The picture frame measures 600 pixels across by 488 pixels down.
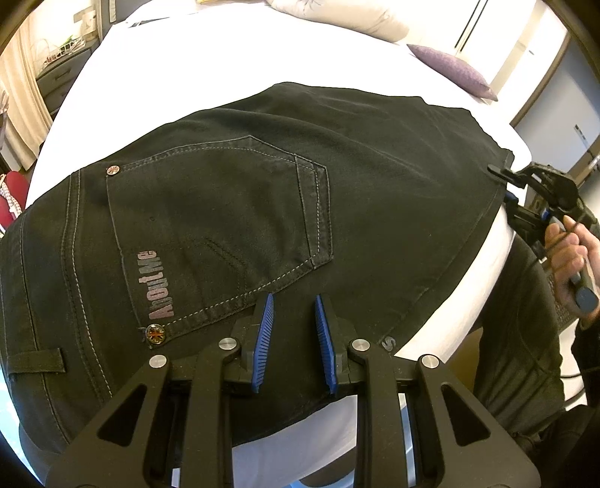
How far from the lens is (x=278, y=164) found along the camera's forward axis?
0.178m

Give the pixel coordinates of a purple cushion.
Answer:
[454,71]

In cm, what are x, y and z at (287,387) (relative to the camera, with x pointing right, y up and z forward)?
(-0.4, -7.7, 10.5)

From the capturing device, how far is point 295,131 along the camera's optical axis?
19.7 cm

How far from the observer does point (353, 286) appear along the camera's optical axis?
0.492 feet

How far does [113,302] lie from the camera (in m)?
0.103

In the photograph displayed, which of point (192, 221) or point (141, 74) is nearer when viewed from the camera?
point (192, 221)

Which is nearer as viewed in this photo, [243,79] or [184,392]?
[184,392]

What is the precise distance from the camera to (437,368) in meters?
0.060

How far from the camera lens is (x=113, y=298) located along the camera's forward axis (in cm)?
10.4

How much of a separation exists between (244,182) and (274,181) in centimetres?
2.3

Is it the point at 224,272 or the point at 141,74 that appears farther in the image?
the point at 141,74

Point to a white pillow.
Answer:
(337, 14)

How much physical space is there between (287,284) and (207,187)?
86 mm

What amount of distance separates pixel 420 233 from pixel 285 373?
157 millimetres

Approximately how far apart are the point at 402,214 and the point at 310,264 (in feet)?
0.323

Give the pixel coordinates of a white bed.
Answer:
(195, 75)

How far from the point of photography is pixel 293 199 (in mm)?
168

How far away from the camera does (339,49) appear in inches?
18.10

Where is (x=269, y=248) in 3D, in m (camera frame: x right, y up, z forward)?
(-0.016, -0.004, 0.150)
